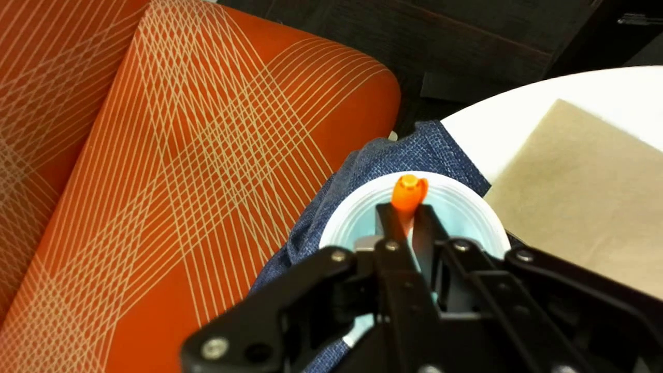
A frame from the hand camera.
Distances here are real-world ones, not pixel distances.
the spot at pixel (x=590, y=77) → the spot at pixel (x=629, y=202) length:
9.5 cm
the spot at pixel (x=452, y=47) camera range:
101.4 cm
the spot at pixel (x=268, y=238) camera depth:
60.1 cm
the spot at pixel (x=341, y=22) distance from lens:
108.4 cm
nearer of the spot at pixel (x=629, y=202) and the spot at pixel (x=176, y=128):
The spot at pixel (x=629, y=202)
